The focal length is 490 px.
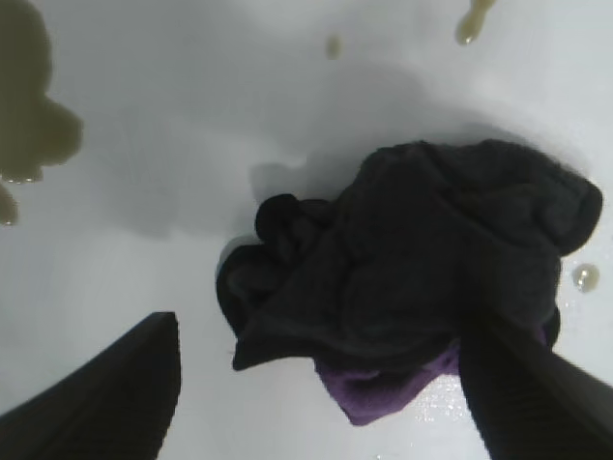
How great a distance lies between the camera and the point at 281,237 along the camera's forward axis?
154 millimetres

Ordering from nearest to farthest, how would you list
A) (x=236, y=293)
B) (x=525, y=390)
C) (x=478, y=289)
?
(x=525, y=390), (x=478, y=289), (x=236, y=293)

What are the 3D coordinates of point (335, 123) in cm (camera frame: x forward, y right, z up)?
(16.0, 1.0, 3.5)

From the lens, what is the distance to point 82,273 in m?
0.19

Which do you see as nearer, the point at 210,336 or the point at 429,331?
the point at 429,331

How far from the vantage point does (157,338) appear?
10.6 cm

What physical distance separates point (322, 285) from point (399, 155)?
0.142 ft

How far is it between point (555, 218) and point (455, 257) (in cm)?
3.3

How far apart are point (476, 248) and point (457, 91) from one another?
53 mm

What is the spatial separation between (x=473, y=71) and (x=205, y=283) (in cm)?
11.7

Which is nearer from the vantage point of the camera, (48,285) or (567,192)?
(567,192)

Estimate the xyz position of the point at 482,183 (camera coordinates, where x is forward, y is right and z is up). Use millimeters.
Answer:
(137, 49, 13)

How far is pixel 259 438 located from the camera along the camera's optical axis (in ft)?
0.68

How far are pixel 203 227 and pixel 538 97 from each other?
11.8 cm

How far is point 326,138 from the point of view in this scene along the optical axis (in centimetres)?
16.2

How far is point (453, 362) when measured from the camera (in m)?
0.15

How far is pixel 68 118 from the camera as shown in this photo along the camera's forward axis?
6.74 inches

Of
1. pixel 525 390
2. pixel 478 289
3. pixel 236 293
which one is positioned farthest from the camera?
pixel 236 293

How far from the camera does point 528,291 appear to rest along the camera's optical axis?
0.13 metres

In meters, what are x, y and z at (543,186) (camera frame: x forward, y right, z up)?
(0.139, 0.066, 0.012)

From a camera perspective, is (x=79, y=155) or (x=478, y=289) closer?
(x=478, y=289)

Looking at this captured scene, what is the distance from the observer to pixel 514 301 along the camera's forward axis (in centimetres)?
13.0
